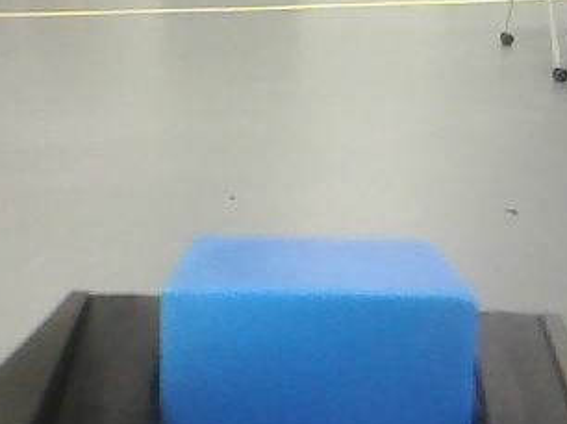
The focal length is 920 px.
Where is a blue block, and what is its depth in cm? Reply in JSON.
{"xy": [317, 397], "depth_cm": 9.5}
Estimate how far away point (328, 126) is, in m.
2.76
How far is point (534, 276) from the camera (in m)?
1.99
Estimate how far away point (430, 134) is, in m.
2.69
